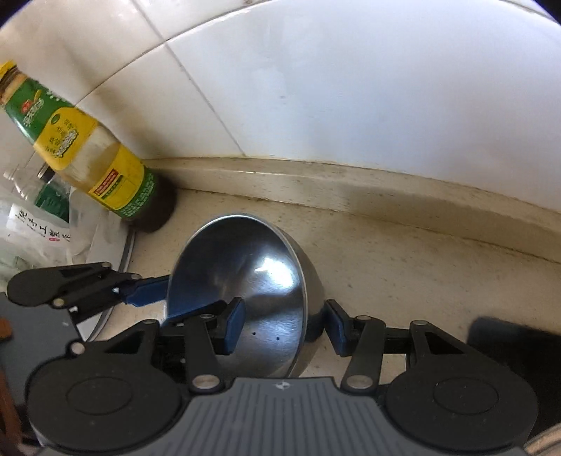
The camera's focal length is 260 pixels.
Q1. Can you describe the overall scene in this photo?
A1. A black gripper with blue-tipped fingers reaches around a shiny metal container on a beige counter. White tiles line the wall behind it, and a bottle with a green and yellow label stands at the upper left.

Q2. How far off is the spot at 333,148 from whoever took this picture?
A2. About 6.7 in.

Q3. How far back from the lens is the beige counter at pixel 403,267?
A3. About 7.0 in.

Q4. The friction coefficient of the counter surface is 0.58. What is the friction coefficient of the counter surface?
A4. 0.58

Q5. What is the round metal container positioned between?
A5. The gripper's two fingers

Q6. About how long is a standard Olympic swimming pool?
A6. A standard Olympic swimming pool is 50 metres long.

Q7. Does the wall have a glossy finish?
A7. Yes, it's shiny

